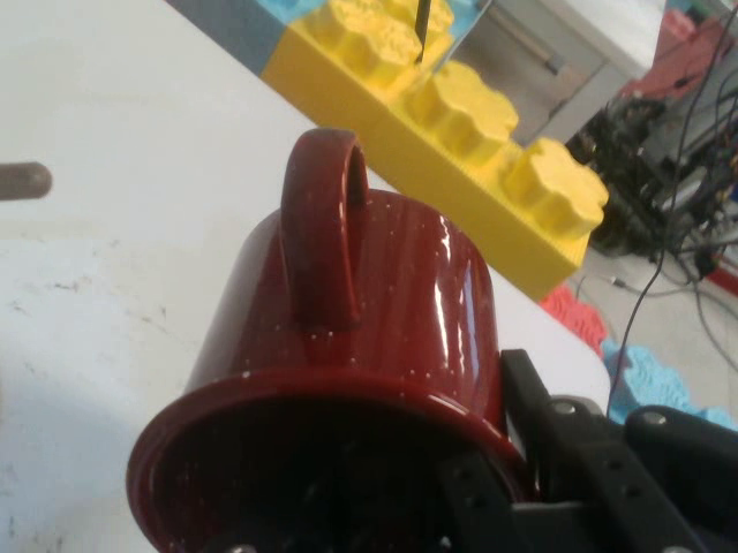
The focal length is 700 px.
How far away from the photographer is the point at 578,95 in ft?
4.36

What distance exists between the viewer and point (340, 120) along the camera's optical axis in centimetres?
86.6

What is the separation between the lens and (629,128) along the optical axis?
218.6 cm

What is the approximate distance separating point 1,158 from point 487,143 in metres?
0.59

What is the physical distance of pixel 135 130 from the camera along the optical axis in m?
0.45

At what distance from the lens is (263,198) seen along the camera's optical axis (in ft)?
1.57

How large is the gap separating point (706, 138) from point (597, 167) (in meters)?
0.32

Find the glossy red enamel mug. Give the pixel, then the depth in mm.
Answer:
(369, 335), 142 mm

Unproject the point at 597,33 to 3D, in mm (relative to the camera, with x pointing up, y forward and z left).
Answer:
(419, 1217, -394)

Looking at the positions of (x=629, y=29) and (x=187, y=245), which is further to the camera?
(x=629, y=29)

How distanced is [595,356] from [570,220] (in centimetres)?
31.7

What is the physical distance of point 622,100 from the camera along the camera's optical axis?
2.30 metres

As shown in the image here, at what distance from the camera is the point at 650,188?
201.4 centimetres

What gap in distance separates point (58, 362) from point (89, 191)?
0.11 meters

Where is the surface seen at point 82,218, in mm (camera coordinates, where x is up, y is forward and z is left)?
(32, 389, 159)

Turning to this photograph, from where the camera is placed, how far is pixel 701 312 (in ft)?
6.93

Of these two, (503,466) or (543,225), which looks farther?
(543,225)

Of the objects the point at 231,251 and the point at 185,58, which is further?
the point at 185,58
